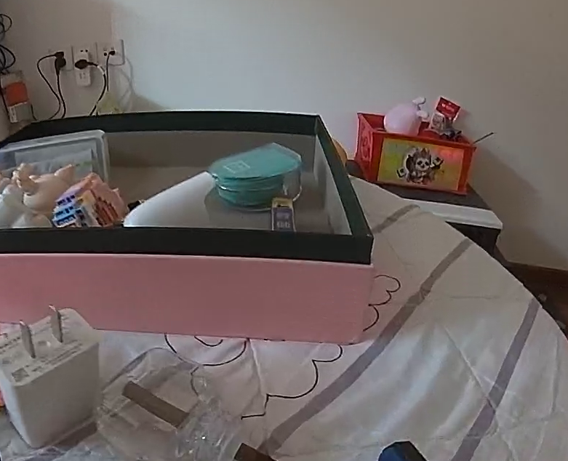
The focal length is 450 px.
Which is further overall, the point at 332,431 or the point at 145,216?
the point at 145,216

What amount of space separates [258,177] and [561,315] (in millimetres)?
1647

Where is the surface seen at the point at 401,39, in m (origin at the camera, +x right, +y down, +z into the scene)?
(0.388, -0.605, 1.294)

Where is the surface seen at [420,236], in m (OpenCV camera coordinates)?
(0.103, 0.001, 0.328)

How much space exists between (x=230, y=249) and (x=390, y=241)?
15.4cm

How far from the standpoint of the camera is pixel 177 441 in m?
0.15

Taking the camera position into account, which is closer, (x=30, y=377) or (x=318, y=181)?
(x=30, y=377)

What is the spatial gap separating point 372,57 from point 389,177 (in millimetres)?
387

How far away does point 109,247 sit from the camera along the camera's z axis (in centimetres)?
19.5

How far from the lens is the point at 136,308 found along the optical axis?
209mm

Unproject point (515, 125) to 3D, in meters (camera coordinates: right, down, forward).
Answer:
(0.828, -0.400, 1.415)

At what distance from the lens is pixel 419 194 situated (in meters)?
1.26

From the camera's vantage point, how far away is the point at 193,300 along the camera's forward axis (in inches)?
8.18

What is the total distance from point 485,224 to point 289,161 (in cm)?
99.1

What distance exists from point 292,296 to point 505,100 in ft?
4.88

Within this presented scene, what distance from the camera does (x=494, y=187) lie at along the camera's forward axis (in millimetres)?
1520

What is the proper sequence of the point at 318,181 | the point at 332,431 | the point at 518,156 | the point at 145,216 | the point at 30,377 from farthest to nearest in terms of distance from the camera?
the point at 518,156 → the point at 318,181 → the point at 145,216 → the point at 332,431 → the point at 30,377

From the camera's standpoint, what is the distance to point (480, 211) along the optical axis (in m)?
1.21

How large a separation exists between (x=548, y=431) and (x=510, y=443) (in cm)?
2.7

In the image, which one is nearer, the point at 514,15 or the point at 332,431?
the point at 332,431

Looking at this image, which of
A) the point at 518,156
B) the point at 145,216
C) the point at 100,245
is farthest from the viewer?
the point at 518,156

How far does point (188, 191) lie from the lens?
0.781 ft

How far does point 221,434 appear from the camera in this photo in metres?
0.15
